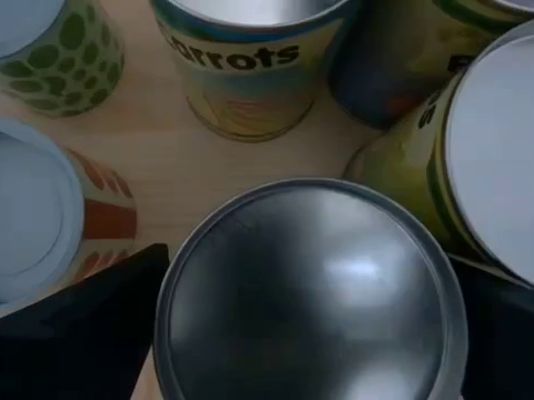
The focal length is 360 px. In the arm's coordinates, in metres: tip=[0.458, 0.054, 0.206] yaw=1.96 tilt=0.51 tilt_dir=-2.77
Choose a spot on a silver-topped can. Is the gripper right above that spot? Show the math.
Silver-topped can: pixel (308, 300)
Going straight down, the gripper lands at: (298, 266)
Offset right in the picture ≈ 0.000 m
Offset up in the picture ≈ -0.006 m
Picture right, in the arm's axes = (cos(yaw), sin(yaw)) = (cos(1.96), sin(1.96)) = (-0.379, 0.925)
Picture up, in the arm's axes = (-sin(yaw), cos(yaw)) = (-0.925, -0.379)
Move = offset right · picture right + offset up · picture up = 0.000 · (-0.379, 0.925) + (-0.006) · (-0.925, -0.379) = (0.006, 0.002) m
Target = tip + move = (0.458, 0.054) + (0.006, 0.002) = (0.464, 0.056) m
Length of the move = √(0.006² + 0.002²) = 0.006 m
Lined up (within 0.02 m)? 0.006 < 0.02, so yes
